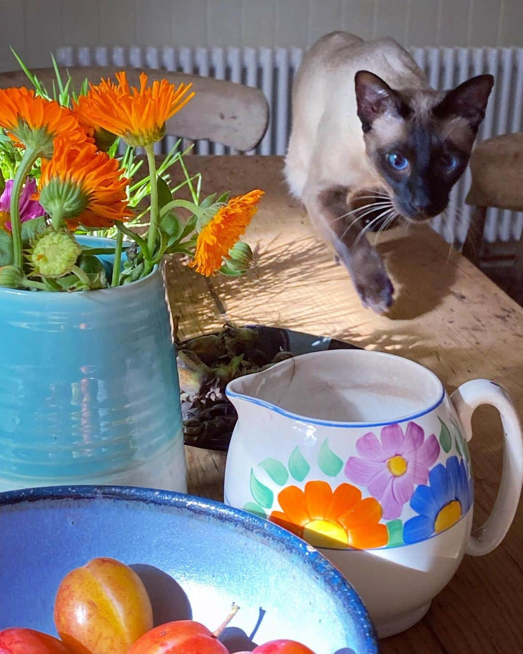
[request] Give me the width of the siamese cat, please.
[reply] about 5.6 inches
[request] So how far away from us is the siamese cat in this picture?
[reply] about 39.4 inches
